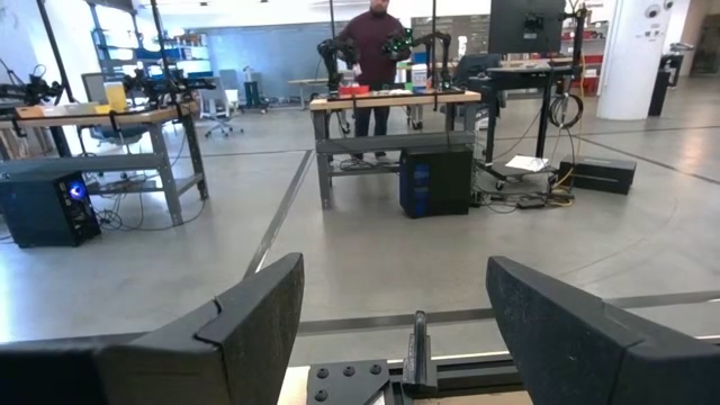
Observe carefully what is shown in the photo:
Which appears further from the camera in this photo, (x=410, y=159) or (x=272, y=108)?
(x=272, y=108)

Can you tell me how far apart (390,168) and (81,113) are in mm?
2112

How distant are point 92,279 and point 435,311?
1.849 metres

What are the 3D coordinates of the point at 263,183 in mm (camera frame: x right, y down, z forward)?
(-825, -183, 3017)

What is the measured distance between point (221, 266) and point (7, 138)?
2.374 m

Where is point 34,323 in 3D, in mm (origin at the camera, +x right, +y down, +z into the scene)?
(-1546, 552, 1693)

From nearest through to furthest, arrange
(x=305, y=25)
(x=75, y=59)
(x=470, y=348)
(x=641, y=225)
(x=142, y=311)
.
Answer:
(x=470, y=348) < (x=142, y=311) < (x=641, y=225) < (x=75, y=59) < (x=305, y=25)

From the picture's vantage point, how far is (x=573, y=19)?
8.764 ft

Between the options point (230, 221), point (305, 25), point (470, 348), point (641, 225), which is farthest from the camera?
point (305, 25)

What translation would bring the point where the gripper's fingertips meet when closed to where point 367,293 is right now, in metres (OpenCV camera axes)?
(0.008, 0.382, 1.569)

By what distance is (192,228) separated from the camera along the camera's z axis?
2418mm

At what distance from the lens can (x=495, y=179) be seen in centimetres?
280.1

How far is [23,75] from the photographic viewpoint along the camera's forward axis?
3032 millimetres

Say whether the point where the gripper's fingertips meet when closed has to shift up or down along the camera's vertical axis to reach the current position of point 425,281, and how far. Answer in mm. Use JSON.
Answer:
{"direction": "down", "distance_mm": 338}

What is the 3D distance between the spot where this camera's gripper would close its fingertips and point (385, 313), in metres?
1.501

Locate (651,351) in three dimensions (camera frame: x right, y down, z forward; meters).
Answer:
(0.045, 0.023, 0.056)

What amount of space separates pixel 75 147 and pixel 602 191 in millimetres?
4066

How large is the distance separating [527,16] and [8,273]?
3754 millimetres

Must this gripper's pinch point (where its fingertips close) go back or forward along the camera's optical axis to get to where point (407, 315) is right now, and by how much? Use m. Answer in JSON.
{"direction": "forward", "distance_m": 1.414}

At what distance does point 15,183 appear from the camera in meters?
2.297

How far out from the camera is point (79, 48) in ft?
10.829

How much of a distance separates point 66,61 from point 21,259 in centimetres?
192.2

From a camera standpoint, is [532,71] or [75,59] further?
[75,59]

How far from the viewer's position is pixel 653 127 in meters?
3.576

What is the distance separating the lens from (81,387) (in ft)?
0.115

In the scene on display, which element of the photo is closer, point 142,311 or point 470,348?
point 470,348

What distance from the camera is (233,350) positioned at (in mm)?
61
